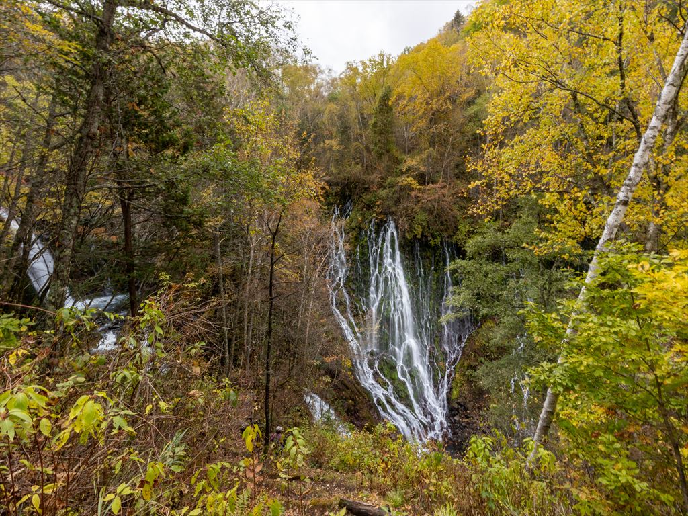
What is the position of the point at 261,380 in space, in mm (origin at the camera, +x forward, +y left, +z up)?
(8773, 2434, -3626)

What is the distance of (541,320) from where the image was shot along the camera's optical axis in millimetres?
3277

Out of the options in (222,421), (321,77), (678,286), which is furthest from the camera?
(321,77)

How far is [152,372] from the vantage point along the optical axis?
2627 mm

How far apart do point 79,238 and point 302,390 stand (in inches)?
284

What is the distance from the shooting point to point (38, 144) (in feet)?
24.1

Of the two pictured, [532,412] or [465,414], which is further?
[465,414]

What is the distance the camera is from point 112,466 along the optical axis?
6.52 ft

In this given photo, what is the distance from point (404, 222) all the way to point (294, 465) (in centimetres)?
1433

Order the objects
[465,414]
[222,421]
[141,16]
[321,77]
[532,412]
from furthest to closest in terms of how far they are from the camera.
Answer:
[321,77] > [465,414] > [532,412] > [141,16] > [222,421]

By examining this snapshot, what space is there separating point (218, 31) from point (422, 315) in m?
13.5

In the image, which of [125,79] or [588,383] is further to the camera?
[125,79]

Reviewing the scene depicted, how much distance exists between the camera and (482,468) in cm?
353

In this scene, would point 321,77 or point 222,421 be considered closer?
point 222,421

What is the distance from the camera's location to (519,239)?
10.2 metres

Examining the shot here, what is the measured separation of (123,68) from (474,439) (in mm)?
8283

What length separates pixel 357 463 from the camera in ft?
19.2

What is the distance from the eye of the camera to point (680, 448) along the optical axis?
2277 millimetres

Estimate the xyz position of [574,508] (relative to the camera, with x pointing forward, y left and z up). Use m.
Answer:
(2.59, -2.01, -2.18)

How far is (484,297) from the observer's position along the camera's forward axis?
12.4 metres

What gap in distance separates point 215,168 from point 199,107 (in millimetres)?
2016

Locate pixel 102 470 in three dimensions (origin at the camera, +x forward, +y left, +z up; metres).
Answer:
(1.98, 1.61, -1.42)

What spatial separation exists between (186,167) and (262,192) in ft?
4.81
